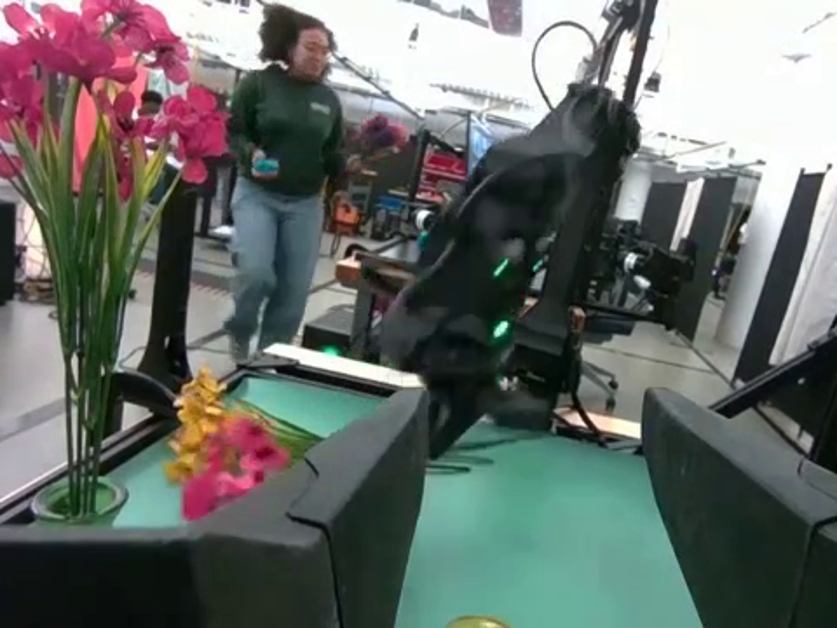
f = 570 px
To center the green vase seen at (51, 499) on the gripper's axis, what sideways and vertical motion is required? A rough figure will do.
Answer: Needs 220 millimetres left and 117 millimetres down to point at the green vase seen at (51, 499).
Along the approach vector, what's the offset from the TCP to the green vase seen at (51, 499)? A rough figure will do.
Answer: Around 123 millimetres forward.
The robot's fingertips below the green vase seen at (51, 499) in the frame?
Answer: No.
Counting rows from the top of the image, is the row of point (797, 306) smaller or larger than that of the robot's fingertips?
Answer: The row number is smaller for point (797, 306).
